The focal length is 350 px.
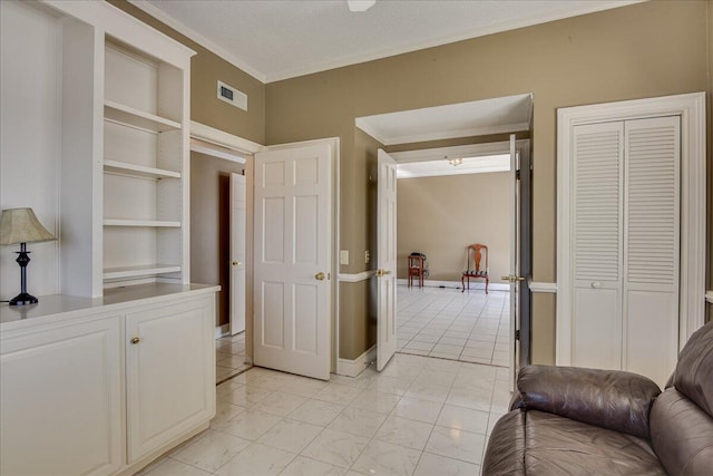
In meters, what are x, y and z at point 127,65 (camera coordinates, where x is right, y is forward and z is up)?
(-1.49, 2.27, 1.13)

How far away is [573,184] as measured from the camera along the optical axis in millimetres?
2488

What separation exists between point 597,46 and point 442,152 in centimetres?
163

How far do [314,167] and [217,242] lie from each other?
2009 millimetres

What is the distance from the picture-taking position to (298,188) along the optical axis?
127 inches

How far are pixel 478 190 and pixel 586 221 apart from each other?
19.6 feet

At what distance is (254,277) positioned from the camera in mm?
3461

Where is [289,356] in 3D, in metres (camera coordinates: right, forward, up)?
(-0.64, 3.29, -1.12)

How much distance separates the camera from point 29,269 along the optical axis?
182 cm

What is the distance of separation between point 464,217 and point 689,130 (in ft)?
20.3

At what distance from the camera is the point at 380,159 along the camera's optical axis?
133 inches

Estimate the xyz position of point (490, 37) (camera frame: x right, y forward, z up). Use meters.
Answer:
(1.04, 2.71, 1.56)

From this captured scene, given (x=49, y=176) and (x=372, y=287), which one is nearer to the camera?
(x=49, y=176)

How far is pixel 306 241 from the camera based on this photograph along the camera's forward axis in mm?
3211

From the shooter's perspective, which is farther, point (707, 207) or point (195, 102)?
point (195, 102)

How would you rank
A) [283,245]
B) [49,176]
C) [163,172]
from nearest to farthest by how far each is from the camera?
1. [49,176]
2. [163,172]
3. [283,245]

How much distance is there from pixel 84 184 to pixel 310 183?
170 centimetres

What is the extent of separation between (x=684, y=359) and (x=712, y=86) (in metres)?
1.85

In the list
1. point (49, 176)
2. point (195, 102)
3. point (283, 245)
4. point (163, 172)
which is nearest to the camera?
point (49, 176)

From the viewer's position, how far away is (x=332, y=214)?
10.8 ft

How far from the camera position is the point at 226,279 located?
4.55m

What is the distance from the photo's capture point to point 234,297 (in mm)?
4484

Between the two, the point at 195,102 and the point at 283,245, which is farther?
the point at 283,245
